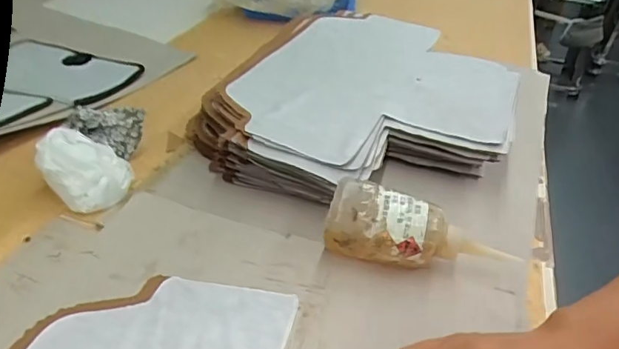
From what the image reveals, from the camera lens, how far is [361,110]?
0.556 metres

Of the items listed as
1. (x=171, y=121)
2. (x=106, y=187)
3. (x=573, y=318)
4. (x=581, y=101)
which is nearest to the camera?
(x=573, y=318)

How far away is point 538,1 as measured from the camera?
6.304 feet

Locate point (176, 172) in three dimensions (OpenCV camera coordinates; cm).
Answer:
(-14.1, -0.2, 54.3)

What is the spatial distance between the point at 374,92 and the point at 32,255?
384mm

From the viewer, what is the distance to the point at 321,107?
21.46 inches

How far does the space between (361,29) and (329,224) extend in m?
0.410

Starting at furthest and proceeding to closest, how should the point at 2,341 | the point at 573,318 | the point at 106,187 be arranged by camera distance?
the point at 106,187 > the point at 2,341 > the point at 573,318

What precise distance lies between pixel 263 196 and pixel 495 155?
241 millimetres

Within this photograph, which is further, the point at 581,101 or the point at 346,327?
the point at 581,101

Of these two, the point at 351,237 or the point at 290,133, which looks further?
the point at 290,133

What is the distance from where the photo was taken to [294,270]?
430 mm

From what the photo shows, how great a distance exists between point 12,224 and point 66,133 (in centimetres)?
9.5

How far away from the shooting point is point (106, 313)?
39.5 cm

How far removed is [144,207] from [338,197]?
191 mm

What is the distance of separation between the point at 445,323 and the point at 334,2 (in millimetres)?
686

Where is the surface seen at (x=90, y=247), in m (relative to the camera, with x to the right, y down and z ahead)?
(-0.192, 0.065, 0.451)

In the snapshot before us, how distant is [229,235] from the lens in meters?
0.463

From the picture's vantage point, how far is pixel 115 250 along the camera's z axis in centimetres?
44.7

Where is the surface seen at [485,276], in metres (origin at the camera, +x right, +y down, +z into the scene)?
(0.153, 0.089, 0.428)

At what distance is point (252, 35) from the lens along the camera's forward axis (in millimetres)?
835

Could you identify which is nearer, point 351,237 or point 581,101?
point 351,237

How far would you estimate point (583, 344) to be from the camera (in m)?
0.293
